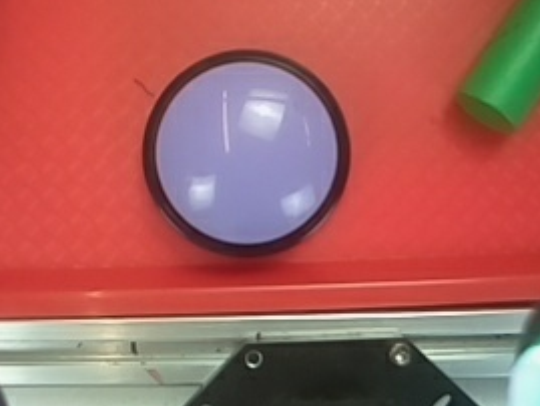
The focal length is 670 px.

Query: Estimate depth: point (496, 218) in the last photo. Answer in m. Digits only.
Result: 0.319
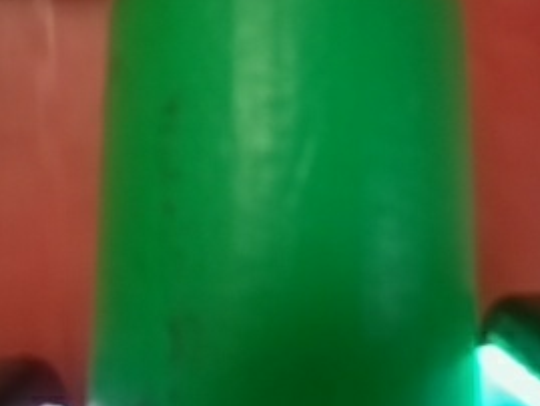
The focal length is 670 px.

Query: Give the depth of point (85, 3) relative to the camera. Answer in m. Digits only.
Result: 0.096
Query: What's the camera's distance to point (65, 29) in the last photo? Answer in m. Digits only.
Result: 0.096
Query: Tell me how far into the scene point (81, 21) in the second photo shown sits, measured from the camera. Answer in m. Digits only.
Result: 0.096
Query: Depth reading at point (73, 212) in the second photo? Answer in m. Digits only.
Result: 0.095
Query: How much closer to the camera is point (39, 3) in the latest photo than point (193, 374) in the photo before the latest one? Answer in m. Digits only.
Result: 0.222
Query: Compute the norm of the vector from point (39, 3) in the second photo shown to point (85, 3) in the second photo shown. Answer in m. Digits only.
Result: 0.007
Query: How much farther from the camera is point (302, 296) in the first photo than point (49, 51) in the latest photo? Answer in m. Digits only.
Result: 0.208
